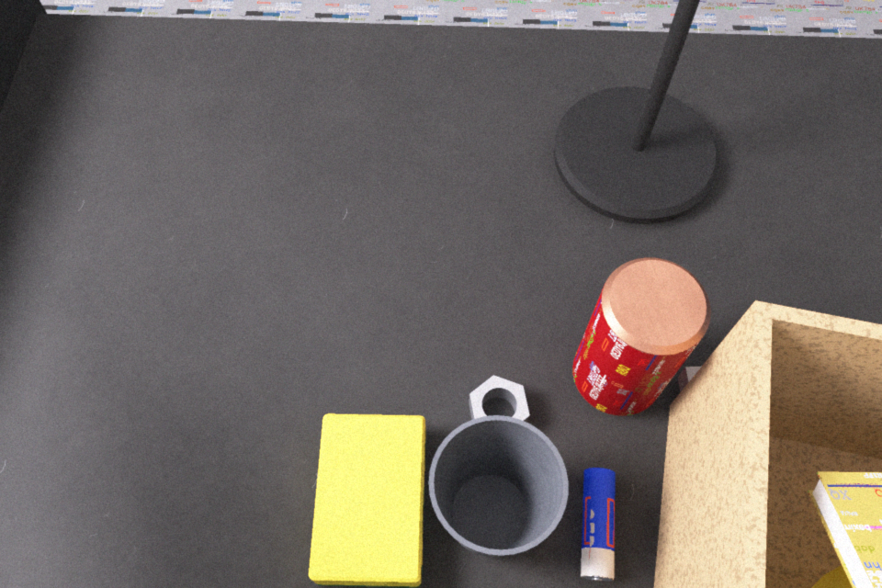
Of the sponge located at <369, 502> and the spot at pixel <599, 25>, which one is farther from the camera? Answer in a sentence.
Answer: Of the spot at pixel <599, 25> and the sponge located at <369, 502>, the camera is farther from the spot at pixel <599, 25>.
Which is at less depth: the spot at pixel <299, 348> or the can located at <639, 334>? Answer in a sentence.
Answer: Measured from the camera, the closer of the spot at pixel <299, 348> and the can located at <639, 334> is the can located at <639, 334>.
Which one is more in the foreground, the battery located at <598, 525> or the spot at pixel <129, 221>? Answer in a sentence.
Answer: Between the battery located at <598, 525> and the spot at pixel <129, 221>, the one closer to the camera is the battery located at <598, 525>.
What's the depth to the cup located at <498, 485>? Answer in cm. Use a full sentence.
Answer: The distance from the camera to the cup located at <498, 485> comes out to 53.0 cm.
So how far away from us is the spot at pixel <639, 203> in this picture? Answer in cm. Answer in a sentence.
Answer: The estimated depth of the spot at pixel <639, 203> from the camera is 62.0 cm.
